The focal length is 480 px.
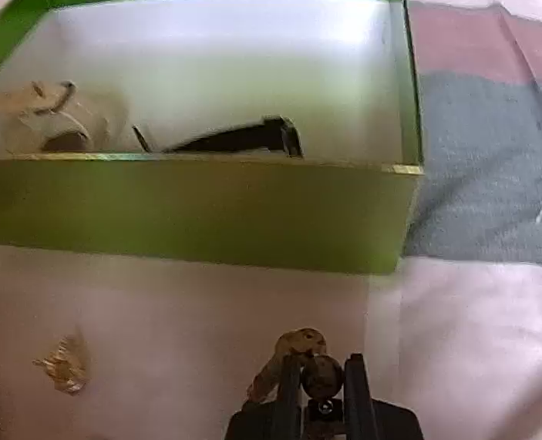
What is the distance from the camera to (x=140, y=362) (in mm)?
196

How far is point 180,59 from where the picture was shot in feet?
1.083

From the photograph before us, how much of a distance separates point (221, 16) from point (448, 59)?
0.168 m

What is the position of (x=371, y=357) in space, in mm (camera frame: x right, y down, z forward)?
(41, 57, 190)

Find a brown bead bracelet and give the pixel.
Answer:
[313,377]

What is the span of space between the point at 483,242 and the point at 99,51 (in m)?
0.314

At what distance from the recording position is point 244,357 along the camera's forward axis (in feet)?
0.638

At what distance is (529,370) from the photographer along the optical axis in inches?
7.02

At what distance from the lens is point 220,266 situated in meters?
0.222

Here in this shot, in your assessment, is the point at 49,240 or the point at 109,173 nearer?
the point at 109,173

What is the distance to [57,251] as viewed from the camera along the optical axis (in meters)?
0.234

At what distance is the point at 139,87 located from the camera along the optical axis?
31.3 cm

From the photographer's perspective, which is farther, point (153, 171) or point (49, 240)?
point (49, 240)

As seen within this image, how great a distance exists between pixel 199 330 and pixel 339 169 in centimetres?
9.5

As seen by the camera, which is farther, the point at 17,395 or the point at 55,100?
the point at 55,100

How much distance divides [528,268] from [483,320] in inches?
1.58

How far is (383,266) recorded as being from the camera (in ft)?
0.679

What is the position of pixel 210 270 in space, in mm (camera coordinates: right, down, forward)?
(-28, 24, 221)
